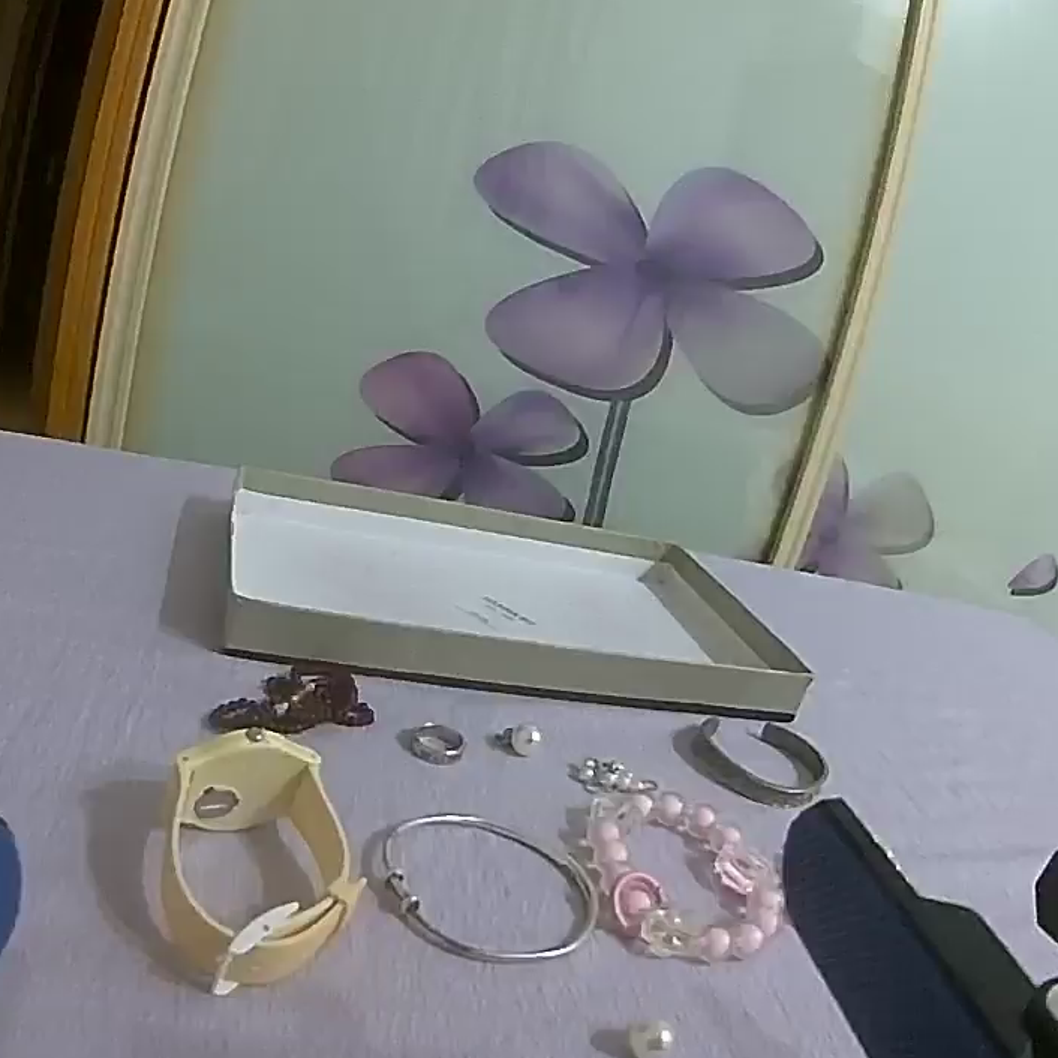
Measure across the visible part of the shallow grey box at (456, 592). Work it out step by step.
Real span ≈ 30.7 cm
Opposite edges: (229, 560), (778, 638)
Apparent span = √((778 − 229)² + (638 − 560)²) = 555 px
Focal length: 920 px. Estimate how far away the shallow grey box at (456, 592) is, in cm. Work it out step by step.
Depth = focal length × real span ÷ apparent span = 920 × 30.7 ÷ 555 = 50.9 cm
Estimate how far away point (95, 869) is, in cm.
24.6
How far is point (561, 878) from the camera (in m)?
0.295
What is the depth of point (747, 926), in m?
0.270
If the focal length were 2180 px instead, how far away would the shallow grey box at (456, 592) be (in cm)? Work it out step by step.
Depth = focal length × real span ÷ apparent span = 2180 × 30.7 ÷ 555 = 120.6 cm
